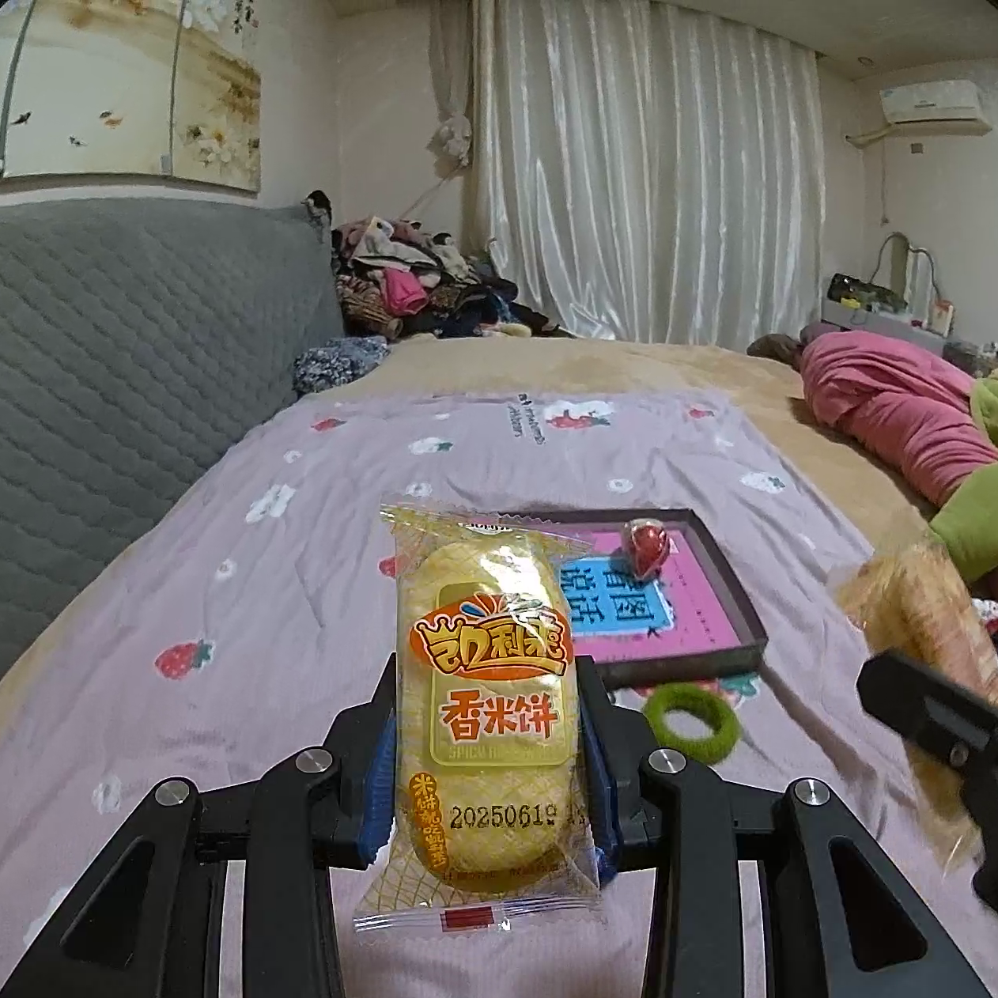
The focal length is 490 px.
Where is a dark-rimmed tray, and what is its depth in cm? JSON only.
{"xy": [738, 625], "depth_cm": 42.7}
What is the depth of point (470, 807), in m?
0.084
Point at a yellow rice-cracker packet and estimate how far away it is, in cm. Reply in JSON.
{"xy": [485, 601], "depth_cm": 11.1}
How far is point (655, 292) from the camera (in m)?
2.422
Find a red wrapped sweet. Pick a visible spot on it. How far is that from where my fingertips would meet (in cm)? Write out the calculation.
Where the fingertips would meet: pixel (495, 668), depth ~ 13.1 cm
Red wrapped sweet: pixel (647, 547), depth ~ 48.3 cm
Ahead = object depth - fingertip depth = 48.3 - 13.1 = 35.2 cm
Right of the fingertips ~ 15.4 cm
Down from the fingertips ~ -2.8 cm
Distance = sqrt(ahead**2 + right**2 + down**2) = sqrt(35.2**2 + 15.4**2 + (-2.8)**2) = 38.5 cm
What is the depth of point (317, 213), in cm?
146.4
